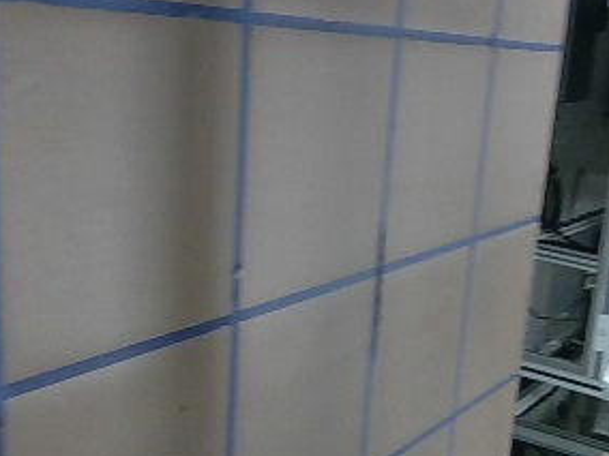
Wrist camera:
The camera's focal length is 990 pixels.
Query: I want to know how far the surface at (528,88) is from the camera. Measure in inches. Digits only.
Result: 50.6
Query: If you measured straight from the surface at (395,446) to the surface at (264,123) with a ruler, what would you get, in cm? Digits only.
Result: 49.4
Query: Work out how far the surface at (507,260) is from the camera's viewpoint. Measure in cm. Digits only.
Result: 134.2
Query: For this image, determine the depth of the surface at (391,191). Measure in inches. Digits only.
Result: 40.5
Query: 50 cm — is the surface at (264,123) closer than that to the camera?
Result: No
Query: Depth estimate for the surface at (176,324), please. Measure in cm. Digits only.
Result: 77.9
